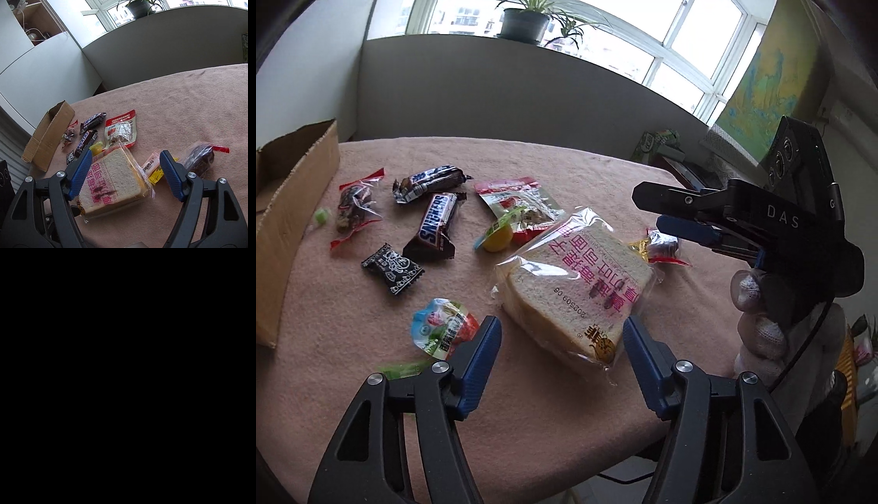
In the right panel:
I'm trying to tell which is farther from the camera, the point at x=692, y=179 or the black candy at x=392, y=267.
point at x=692, y=179
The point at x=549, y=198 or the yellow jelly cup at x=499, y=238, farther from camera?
point at x=549, y=198
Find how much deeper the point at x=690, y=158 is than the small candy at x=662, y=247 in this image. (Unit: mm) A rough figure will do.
842
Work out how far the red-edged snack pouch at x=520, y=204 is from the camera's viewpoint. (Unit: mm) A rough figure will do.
220
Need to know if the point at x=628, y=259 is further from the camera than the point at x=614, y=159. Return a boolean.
False
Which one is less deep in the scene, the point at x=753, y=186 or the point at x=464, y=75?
point at x=753, y=186
